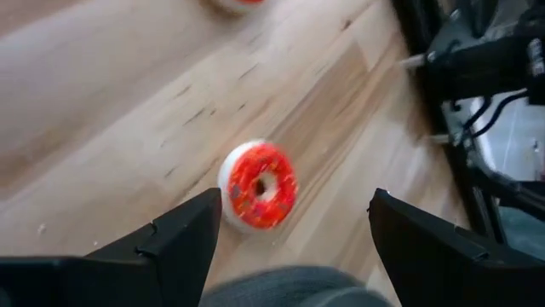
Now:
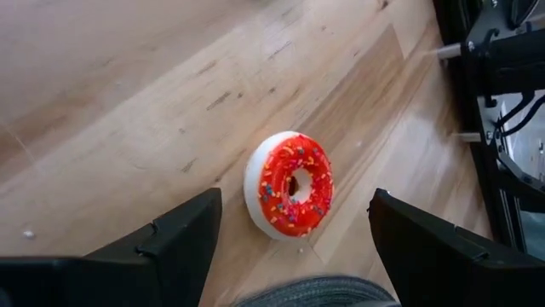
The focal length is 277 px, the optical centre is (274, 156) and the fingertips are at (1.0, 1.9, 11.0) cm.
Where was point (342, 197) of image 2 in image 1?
[312, 196]
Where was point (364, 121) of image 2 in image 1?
[331, 129]
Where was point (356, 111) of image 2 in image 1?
[321, 120]
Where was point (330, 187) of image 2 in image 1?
[294, 187]
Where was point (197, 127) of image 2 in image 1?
[175, 140]
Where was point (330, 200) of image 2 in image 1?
[295, 198]
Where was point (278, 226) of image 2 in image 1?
[247, 221]
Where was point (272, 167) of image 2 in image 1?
[240, 172]
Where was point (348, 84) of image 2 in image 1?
[314, 97]
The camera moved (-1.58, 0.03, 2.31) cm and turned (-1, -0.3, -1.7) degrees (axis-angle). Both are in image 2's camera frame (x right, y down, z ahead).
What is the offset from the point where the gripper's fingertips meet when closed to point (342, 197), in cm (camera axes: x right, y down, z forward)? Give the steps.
Same point in image 1: (312, 196)
Lens distortion: small
Without the rotation = (312, 196) rotated by (1, 0.3, 1.7) degrees = (312, 192)
Shift in x = 312 - 342 = -30 px
Pixels from centre = 312 - 274 = 38 px
Depth = (focal length × move right - pixels from centre × move ahead) / shift = (277 × (-1.58) - 38 × 2.31) / (-30) = (-437.66 - 87.78) / (-30) = -525.44 / (-30) = 17.5 cm
Right of the camera = (x - centre x) × depth / focal length = (342 - 274) × 17.5 / 277 = 4.3 cm
Down from the camera = (y - centre y) × depth / focal length = (197 - 156) × 17.5 / 277 = 2.6 cm
Offset = (right, down, depth) - fingertips = (4.3, 2.6, 17.5) - (1.0, 1.9, 11.0) = (3.3, 0.7, 6.5) cm
Between the fingers? no
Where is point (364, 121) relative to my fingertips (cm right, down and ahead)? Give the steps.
Same point in image 1: (331, 129)
Lens distortion: small
Without the rotation = (331, 129) rotated by (1, 0.3, 1.7) degrees = (333, 126)
Shift in x = 333 - 364 = -31 px
Pixels from centre = 333 - 274 = 59 px
Depth = (focal length × move right - pixels from centre × move ahead) / shift = (277 × (-1.58) - 59 × 2.31) / (-31) = (-437.66 - 136.29) / (-31) = -573.95 / (-31) = 18.5 cm
Right of the camera = (x - centre x) × depth / focal length = (364 - 274) × 18.5 / 277 = 6.0 cm
Down from the camera = (y - centre y) × depth / focal length = (121 - 156) × 18.5 / 277 = -2.3 cm
Offset = (right, down, depth) - fingertips = (6.0, -2.3, 18.5) - (1.0, 1.9, 11.0) = (5.0, -4.2, 7.5) cm
Between the fingers? no
